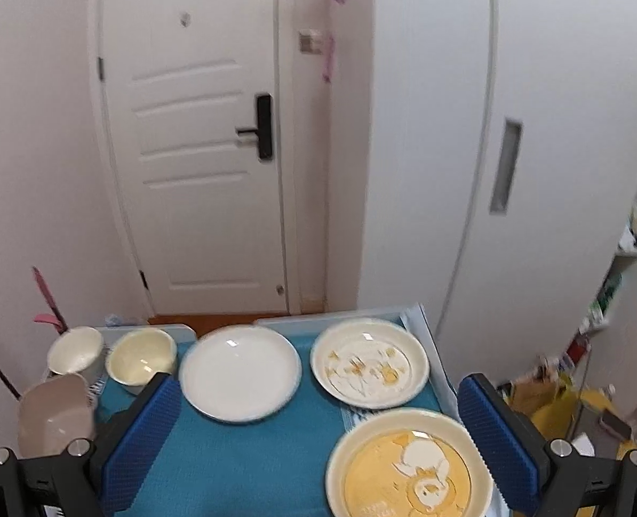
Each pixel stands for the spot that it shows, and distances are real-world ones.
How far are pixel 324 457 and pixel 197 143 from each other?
1288mm

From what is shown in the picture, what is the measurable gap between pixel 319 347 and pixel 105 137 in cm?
137.3

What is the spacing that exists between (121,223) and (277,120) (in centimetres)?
91.5

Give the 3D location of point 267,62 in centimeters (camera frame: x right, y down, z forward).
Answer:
(-19.8, -78.1, 112.3)

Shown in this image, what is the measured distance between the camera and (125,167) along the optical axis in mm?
1288

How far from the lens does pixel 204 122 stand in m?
1.233

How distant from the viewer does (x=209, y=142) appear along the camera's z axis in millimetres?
1282

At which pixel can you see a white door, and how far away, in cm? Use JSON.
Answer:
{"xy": [204, 133], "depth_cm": 126.0}

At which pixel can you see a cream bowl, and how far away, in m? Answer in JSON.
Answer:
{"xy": [140, 360], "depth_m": 0.487}

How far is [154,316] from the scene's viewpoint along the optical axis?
1.744 m

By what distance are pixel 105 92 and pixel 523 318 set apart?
178.7 centimetres

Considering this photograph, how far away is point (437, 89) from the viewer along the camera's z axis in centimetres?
48.7

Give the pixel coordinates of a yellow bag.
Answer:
(551, 400)

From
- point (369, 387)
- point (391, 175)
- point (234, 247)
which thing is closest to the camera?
point (369, 387)

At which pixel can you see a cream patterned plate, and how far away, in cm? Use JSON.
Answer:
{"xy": [368, 363], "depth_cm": 50.7}

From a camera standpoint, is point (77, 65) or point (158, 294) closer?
point (77, 65)

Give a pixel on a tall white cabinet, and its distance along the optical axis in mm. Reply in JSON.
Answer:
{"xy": [503, 133], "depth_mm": 528}

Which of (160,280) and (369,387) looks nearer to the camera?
(369,387)

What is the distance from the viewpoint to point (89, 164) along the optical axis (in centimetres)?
115.0

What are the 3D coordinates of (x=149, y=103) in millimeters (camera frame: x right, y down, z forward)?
(-709, -670, 1152)

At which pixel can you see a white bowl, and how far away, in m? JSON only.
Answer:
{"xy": [73, 350], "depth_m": 0.472}

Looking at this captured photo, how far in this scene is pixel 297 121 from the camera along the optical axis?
49.89 inches

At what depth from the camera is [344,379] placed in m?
0.482
